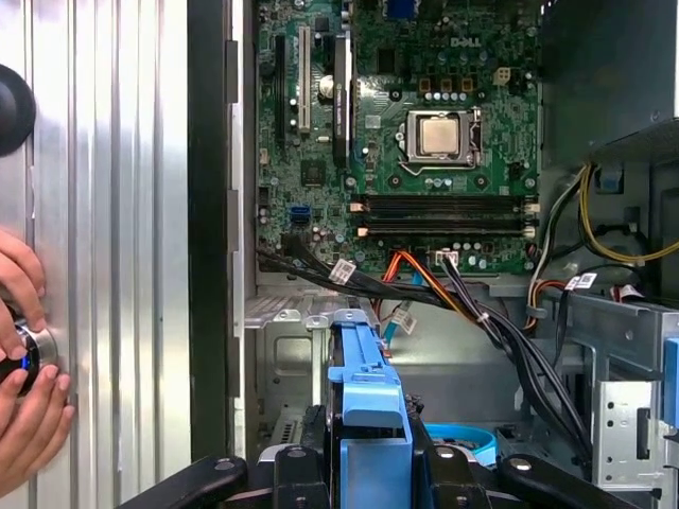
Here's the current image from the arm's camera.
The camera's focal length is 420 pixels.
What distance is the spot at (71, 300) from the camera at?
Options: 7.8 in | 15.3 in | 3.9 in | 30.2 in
15.3 in
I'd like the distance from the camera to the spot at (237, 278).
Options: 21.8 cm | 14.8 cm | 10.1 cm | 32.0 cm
21.8 cm
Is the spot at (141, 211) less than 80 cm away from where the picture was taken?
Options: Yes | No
Yes
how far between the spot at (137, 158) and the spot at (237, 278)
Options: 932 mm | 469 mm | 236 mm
236 mm
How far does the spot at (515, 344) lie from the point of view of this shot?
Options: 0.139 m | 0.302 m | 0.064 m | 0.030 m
0.302 m
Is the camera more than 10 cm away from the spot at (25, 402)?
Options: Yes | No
Yes
